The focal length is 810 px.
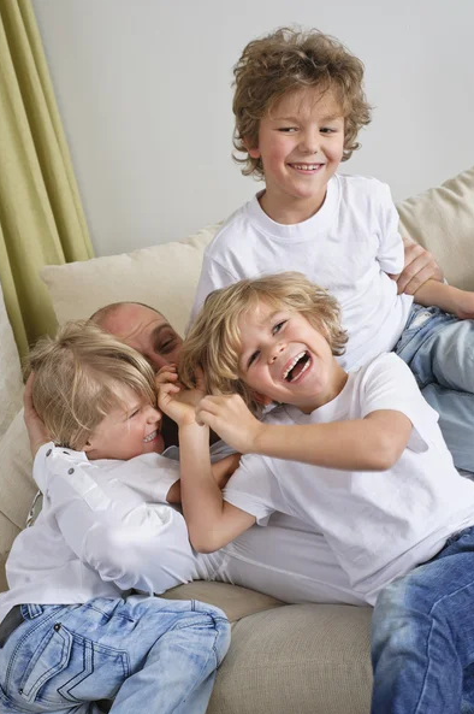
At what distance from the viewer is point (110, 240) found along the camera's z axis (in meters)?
2.73

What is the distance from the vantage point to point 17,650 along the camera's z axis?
1.28 metres

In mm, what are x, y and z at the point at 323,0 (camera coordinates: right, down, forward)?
(251, -1041, 2374)

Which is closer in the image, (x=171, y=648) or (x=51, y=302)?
(x=171, y=648)

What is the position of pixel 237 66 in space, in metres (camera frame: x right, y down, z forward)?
(0.00, -0.64, 1.78)

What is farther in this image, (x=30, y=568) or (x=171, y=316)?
(x=171, y=316)

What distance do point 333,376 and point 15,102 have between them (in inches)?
57.6

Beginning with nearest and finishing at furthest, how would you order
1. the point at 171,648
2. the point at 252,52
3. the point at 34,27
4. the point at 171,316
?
the point at 171,648 < the point at 252,52 < the point at 171,316 < the point at 34,27

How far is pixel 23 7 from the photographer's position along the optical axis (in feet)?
7.99

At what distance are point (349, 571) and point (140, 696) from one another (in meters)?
0.38

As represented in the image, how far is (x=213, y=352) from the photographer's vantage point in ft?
4.58

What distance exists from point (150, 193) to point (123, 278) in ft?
2.23

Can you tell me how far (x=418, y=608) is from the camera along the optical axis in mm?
1131

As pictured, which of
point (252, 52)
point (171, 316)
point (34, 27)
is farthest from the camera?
point (34, 27)

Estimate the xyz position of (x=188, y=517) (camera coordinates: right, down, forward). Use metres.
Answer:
(-0.08, 0.27, 1.39)

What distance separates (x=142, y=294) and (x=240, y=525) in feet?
2.64

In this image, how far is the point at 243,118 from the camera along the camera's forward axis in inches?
66.4

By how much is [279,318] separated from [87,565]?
0.52 meters

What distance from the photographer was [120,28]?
8.13 ft

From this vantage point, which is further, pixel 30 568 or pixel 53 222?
pixel 53 222

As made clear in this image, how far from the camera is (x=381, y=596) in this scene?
3.88ft

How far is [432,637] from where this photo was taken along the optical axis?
1.09 meters

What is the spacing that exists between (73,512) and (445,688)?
2.11 feet
